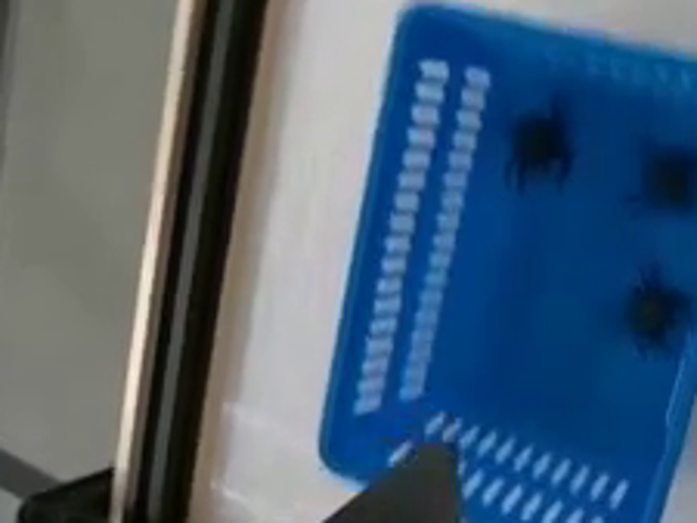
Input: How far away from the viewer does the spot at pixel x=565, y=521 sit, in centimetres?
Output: about 30.2cm
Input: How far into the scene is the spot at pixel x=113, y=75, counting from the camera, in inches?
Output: about 61.0in
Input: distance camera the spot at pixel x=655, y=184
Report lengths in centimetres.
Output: about 31.5cm
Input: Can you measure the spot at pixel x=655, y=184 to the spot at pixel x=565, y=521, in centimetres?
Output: about 11.1cm
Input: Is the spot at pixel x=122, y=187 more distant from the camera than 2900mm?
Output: no
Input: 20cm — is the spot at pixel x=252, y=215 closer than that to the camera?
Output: no
